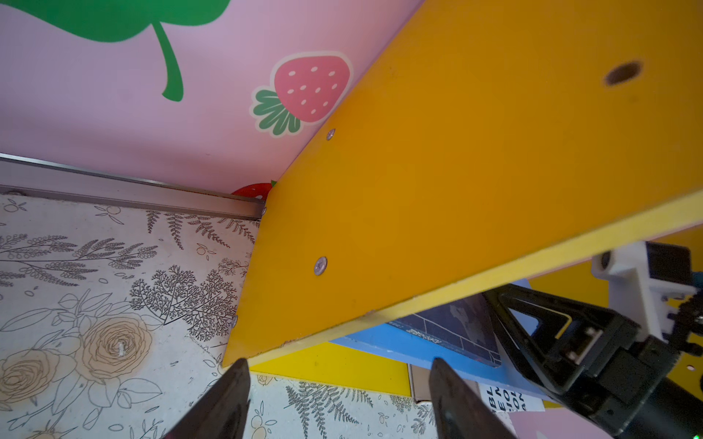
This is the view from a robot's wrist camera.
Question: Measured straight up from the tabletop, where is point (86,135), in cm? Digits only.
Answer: 2.5

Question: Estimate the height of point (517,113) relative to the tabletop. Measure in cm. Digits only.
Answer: 25.0

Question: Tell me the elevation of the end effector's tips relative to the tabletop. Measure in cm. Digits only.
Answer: 16.5

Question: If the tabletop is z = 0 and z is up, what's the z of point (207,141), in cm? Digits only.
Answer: 5.4

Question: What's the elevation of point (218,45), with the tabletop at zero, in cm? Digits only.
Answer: 13.8

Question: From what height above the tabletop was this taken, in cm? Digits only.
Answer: 24.6

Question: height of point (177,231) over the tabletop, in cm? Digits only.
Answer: 0.0

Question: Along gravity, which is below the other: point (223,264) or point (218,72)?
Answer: point (223,264)

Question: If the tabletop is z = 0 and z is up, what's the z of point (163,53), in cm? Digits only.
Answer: 11.5

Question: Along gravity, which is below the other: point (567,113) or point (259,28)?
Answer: point (259,28)

